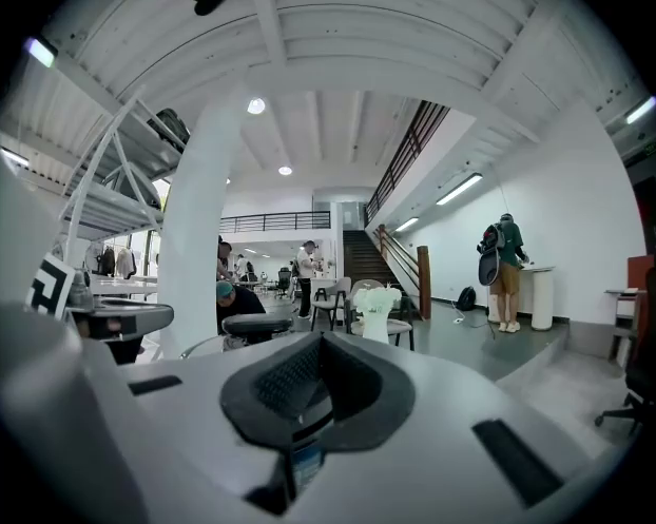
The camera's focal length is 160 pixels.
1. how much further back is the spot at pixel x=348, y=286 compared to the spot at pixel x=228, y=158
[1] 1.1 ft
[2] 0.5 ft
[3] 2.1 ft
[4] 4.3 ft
4
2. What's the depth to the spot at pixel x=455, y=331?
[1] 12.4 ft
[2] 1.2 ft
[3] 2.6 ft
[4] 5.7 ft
4
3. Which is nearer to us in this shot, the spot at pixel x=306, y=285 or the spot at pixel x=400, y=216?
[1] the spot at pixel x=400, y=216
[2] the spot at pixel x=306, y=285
2
